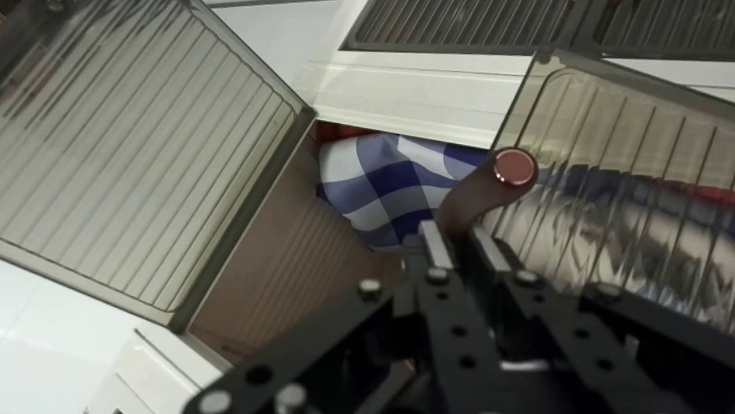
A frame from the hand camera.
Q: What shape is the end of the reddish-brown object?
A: Round
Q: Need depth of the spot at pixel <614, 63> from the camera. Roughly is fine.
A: 26 cm
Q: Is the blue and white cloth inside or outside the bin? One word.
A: Inside
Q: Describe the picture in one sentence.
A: A black gripper holds a reddish-brown cylindrical object above an open bin with a blue and white checkered cloth in it, with ribbed translucent lids around it.
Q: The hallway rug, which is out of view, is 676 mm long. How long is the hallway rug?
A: 676 mm
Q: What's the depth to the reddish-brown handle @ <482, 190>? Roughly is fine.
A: 16 cm
